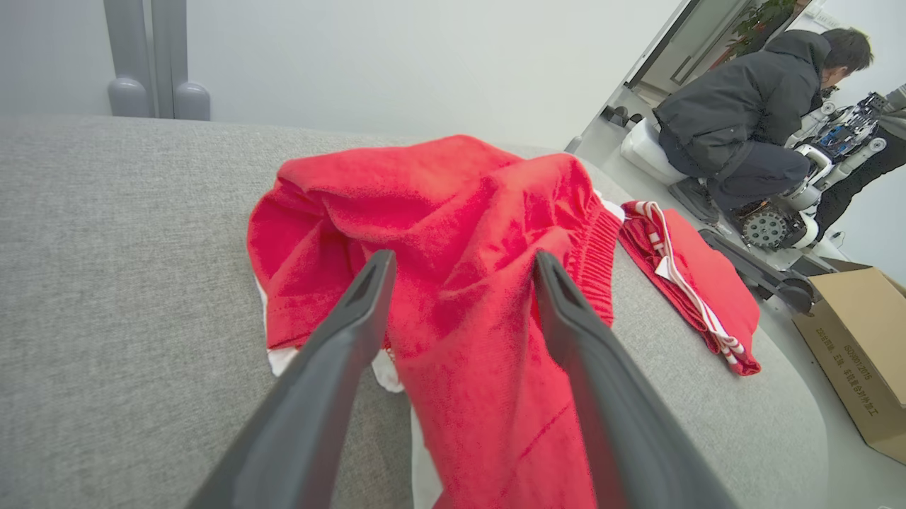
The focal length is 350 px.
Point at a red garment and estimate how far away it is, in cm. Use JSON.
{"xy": [687, 269], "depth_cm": 35.2}
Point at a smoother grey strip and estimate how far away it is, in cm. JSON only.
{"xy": [130, 87], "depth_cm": 40.8}
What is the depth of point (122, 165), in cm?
18.0
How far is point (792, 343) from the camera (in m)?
1.27
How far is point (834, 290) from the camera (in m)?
1.26
